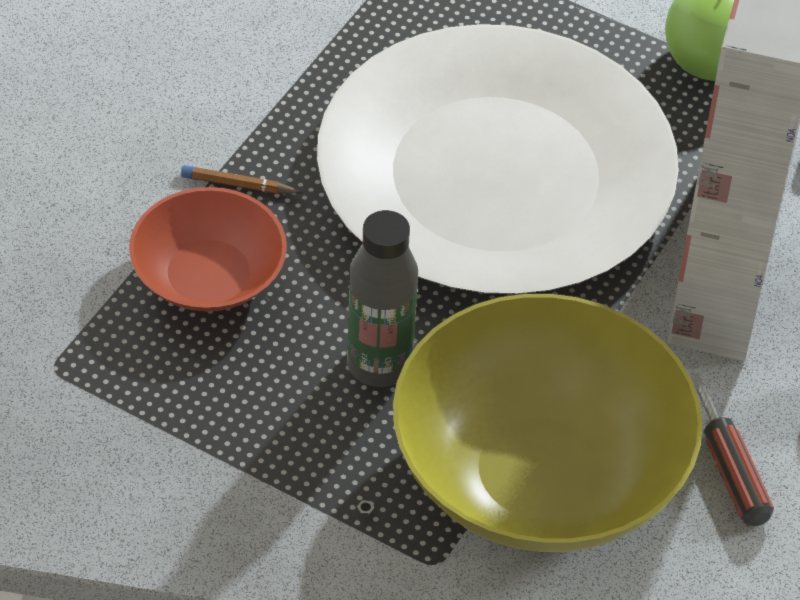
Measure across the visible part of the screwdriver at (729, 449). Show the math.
Actual size ≈ 2.2 cm
Endpoints: (713, 457), (743, 443)
Size in the image = √((743 - 713)² + (457 - 443)²) = 33 px
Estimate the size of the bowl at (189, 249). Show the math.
Actual size ≈ 10.6 cm
Endpoints: (129, 249), (286, 249)
Size in the image = 286 - 129 = 157 px
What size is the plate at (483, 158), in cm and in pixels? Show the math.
Actual size ≈ 25.4 cm
Endpoints: (317, 152), (677, 165)
Size in the image = √((677 - 317)² + (165 - 152)²) = 360 px
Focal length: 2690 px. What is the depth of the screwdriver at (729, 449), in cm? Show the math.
Depth = focal length · actual size / size in the image = 2690 · 2.2 / 33 = 179.3 cm
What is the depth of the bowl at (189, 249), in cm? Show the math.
Depth = focal length · actual size / size in the image = 2690 · 10.6 / 157 = 181.6 cm
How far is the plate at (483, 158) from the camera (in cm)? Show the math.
Depth = focal length · actual size / size in the image = 2690 · 25.4 / 360 = 189.8 cm
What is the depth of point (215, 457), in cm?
175.1
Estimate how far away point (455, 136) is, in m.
1.931
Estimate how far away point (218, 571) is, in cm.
169.5
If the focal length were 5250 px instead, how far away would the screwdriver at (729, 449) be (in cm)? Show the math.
Depth = focal length · actual size / size in the image = 5250 · 2.2 / 33 = 350.0 cm
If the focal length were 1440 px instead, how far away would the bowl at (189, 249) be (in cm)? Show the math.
Depth = focal length · actual size / size in the image = 1440 · 10.6 / 157 = 97.2 cm
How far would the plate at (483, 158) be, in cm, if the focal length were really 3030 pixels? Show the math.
Depth = focal length · actual size / size in the image = 3030 · 25.4 / 360 = 213.8 cm
